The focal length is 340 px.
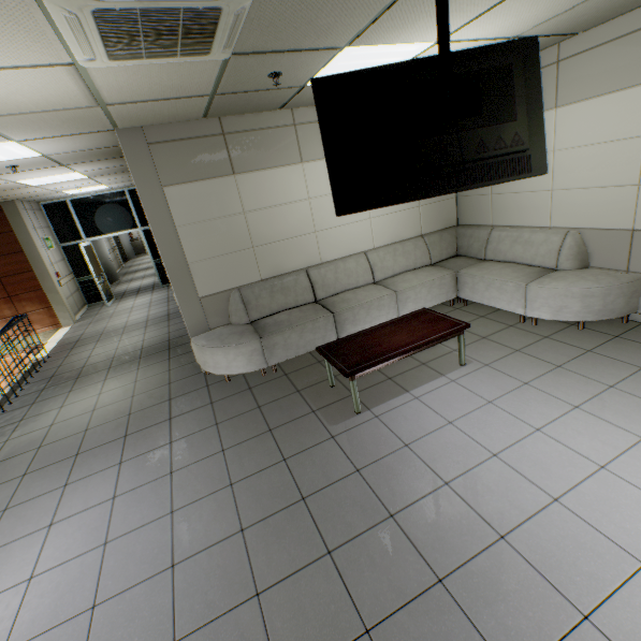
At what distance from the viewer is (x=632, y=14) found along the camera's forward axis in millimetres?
3397

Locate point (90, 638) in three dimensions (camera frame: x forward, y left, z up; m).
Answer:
(2.12, 1.39, -1.93)

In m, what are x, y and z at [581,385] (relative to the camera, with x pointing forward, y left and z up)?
(3.31, -2.55, -0.64)

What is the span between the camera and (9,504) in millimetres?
3374

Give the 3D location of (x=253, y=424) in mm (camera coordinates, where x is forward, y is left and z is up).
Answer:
(3775, 724, -1137)

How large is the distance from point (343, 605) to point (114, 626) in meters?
1.43

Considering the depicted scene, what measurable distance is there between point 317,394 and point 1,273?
9418 mm

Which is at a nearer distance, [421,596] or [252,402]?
[421,596]

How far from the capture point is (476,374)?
383cm

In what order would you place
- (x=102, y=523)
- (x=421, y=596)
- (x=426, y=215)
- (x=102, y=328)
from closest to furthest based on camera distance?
(x=421, y=596)
(x=102, y=523)
(x=426, y=215)
(x=102, y=328)

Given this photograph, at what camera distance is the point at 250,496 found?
2876mm

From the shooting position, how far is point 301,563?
228 centimetres

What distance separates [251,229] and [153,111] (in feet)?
5.82

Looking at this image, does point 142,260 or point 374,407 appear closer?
point 374,407

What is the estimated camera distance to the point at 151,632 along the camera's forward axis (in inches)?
81.9

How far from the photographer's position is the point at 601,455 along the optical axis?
8.42ft

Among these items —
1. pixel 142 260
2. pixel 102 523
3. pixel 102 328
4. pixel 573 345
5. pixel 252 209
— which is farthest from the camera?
pixel 142 260

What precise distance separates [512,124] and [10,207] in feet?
35.5

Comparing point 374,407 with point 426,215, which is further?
point 426,215

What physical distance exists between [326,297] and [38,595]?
427 centimetres

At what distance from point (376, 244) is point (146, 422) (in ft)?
14.1

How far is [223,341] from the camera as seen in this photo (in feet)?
14.9

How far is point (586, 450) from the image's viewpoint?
8.65 feet
